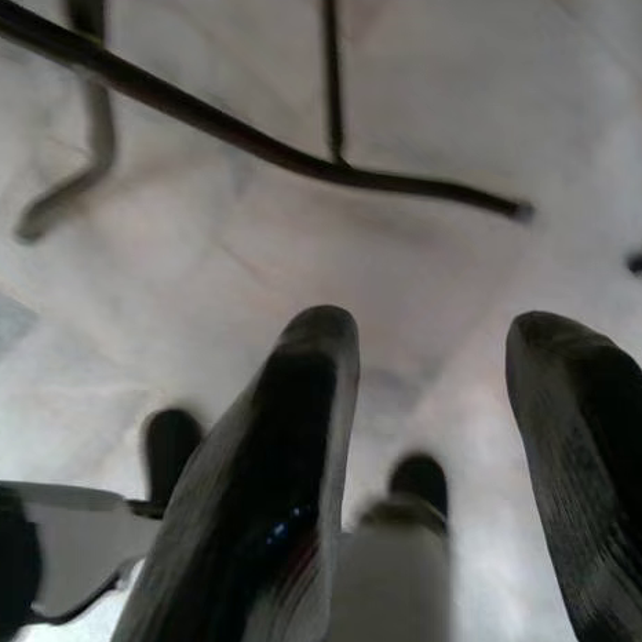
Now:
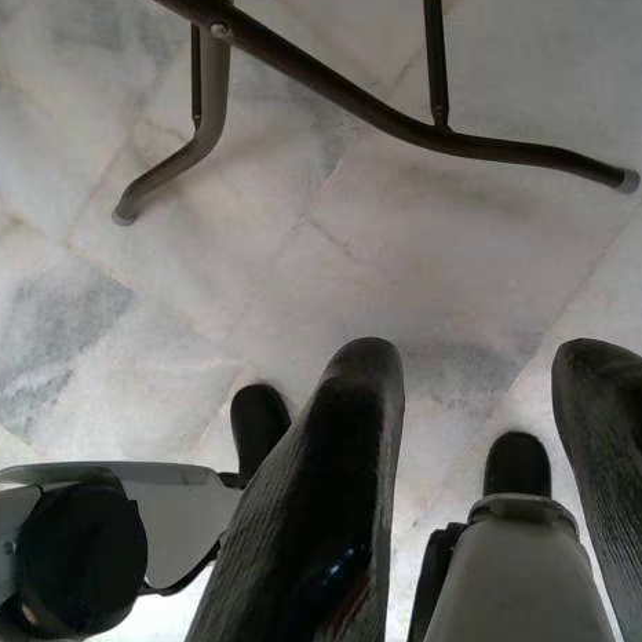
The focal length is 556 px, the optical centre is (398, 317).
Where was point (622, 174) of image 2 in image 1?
[514, 205]
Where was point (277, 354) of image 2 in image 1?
[185, 378]
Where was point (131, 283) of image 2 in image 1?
[34, 304]
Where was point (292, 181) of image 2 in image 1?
[202, 204]
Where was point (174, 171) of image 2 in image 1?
[72, 196]
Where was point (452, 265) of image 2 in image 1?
[359, 291]
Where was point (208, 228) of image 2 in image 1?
[116, 249]
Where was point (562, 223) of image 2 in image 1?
[464, 253]
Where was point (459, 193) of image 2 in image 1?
[367, 221]
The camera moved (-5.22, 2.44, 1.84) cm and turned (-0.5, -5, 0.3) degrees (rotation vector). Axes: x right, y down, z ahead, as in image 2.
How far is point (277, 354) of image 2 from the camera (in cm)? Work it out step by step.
Match in image 1: (185, 378)
Lens distortion: small
Corrected for the turn = (185, 378) rotated by (0.5, 5, -0.3) degrees = (239, 372)
Parallax in x = 239 - 277 = -38 px
Pixels from centre = 239 - 398 = -159 px
Depth = (focal length * move right - pixels from centre * move ahead) / parallax = (556 * (-5.22) - (-159) * 1.84) / (-38) = (-2902.32 - (-292.56)) / (-38) = -2609.76 / (-38) = 68.7 cm
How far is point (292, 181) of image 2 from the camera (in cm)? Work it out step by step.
Match in image 1: (202, 204)
Lens distortion: small
Corrected for the turn = (202, 204) rotated by (0.5, 5, -0.3) degrees = (254, 203)
Parallax in x = 254 - 292 = -38 px
Pixels from centre = 254 - 398 = -144 px
Depth = (focal length * move right - pixels from centre * move ahead) / parallax = (556 * (-5.22) - (-144) * 1.84) / (-38) = (-2902.32 - (-264.96)) / (-38) = -2637.36 / (-38) = 69.4 cm
